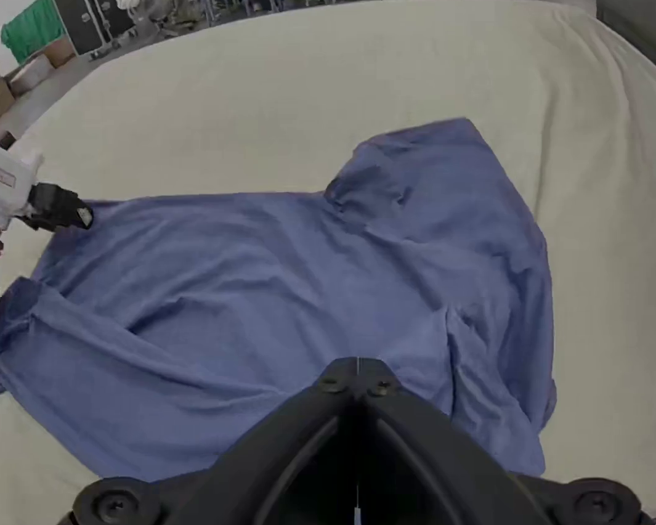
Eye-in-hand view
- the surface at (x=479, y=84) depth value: 477 mm.
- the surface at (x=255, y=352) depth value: 289 mm.
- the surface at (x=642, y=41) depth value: 482 mm.
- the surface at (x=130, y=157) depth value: 559 mm.
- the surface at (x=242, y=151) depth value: 483 mm.
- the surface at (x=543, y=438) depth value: 203 mm.
